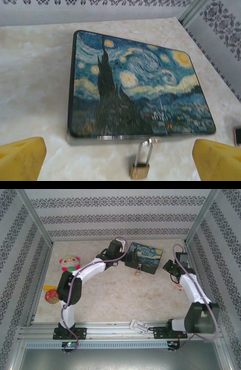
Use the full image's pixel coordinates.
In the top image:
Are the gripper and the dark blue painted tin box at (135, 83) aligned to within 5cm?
yep
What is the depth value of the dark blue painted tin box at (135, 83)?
about 23.7cm
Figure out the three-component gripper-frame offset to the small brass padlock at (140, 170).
3.5cm to the right, 14.8cm down, 9.1cm forward
